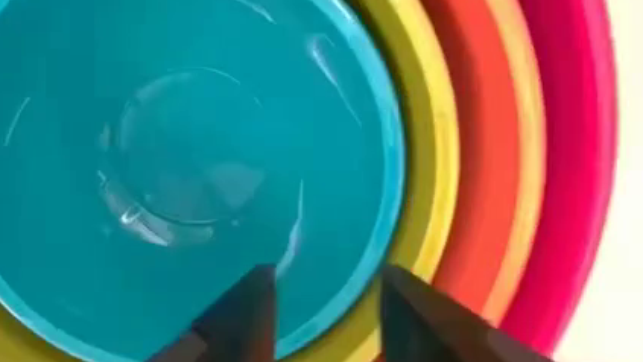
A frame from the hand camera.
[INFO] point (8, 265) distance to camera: 163mm
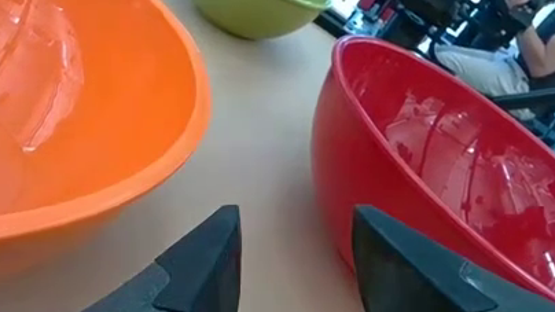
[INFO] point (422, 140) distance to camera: 408mm
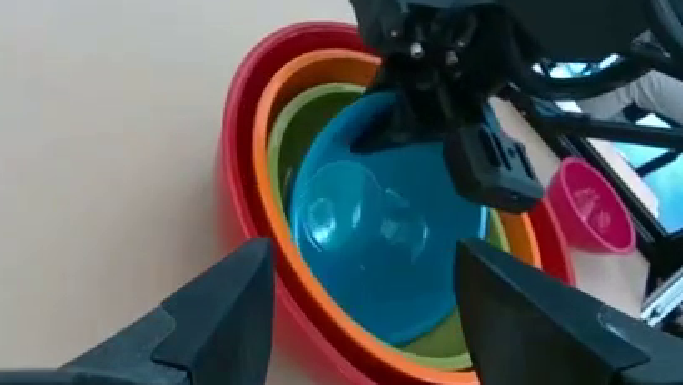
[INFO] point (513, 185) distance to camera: 259mm
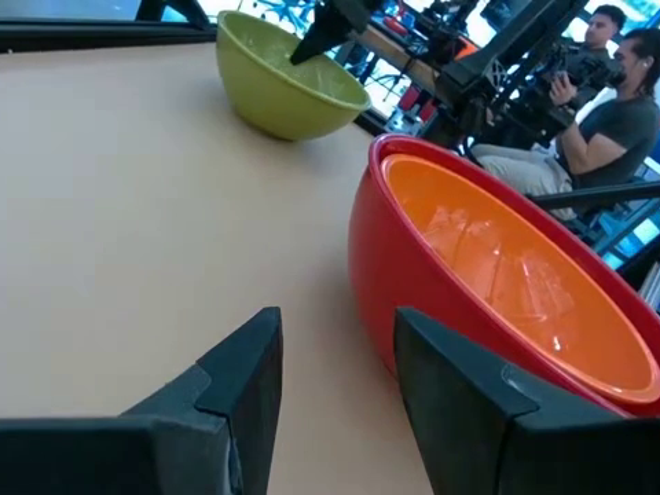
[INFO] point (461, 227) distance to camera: 405mm
